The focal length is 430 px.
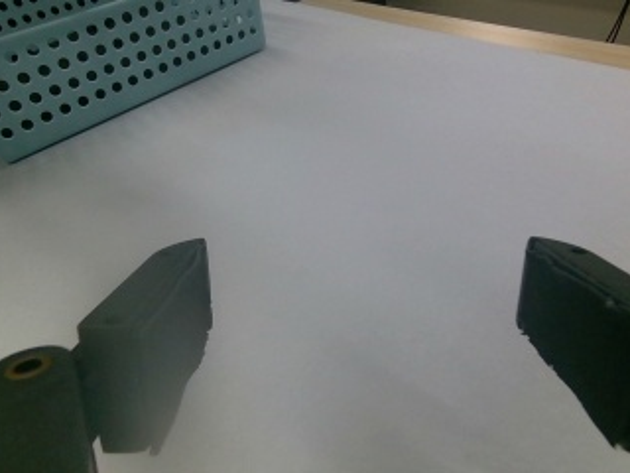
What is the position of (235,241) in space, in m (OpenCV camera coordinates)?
(-0.045, 0.003, 0.245)

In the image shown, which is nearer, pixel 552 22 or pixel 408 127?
pixel 408 127

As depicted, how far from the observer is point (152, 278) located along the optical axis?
0.080m

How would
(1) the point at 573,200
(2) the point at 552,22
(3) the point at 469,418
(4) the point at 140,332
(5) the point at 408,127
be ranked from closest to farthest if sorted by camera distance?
(4) the point at 140,332 < (3) the point at 469,418 < (1) the point at 573,200 < (5) the point at 408,127 < (2) the point at 552,22

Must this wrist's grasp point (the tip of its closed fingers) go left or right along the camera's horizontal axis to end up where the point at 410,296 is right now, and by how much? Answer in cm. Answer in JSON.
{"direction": "right", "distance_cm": 3.4}

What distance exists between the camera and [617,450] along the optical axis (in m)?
0.144

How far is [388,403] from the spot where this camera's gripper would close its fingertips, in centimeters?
8.2

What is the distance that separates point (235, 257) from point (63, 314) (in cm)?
9.0

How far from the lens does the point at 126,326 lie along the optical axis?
6.5 centimetres

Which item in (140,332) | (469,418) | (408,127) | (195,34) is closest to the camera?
(140,332)

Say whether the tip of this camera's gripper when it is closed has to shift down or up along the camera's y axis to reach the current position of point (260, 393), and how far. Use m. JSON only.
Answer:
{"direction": "down", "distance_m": 0.058}

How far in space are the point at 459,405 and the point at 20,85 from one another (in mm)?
356

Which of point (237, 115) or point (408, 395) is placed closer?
point (408, 395)

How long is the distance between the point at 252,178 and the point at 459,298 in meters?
0.156

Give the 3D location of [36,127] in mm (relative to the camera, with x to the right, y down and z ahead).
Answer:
(-215, -85, 334)

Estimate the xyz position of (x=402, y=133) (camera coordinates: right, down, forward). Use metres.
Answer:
(0.063, -0.074, 0.304)

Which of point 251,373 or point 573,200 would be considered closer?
point 251,373

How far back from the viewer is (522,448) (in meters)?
0.149

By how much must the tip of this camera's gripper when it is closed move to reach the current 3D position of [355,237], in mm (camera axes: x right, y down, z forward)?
(10, -6, 122)

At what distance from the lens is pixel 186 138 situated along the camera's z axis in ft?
1.095

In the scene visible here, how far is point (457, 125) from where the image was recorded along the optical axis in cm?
30.4

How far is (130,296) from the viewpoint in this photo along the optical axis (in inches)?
2.92

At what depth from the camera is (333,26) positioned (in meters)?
0.480

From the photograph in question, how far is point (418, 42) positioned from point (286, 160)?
8.76 inches

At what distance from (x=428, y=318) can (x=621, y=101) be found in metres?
0.242

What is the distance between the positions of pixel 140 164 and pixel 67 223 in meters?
0.067

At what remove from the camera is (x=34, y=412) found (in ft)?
0.178
